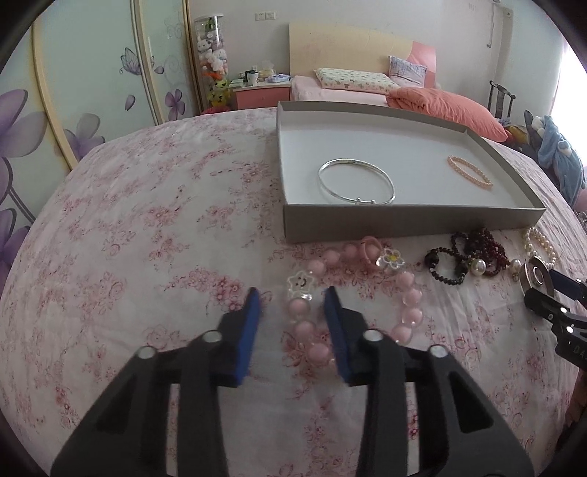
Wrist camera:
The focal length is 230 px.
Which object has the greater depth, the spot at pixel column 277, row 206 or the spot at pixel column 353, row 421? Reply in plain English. The spot at pixel column 277, row 206, I'd say.
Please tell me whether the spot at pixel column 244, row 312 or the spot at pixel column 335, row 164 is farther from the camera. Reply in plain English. The spot at pixel column 335, row 164 is the farther one.
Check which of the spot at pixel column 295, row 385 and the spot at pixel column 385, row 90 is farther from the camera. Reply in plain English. The spot at pixel column 385, row 90 is further away.
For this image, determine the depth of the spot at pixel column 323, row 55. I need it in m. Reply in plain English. Close to 1.472 metres.
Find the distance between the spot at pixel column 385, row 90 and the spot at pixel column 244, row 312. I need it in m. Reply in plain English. Roughly 1.874 metres.
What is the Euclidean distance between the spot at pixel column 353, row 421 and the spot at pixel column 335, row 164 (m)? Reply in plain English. Close to 0.208 metres.
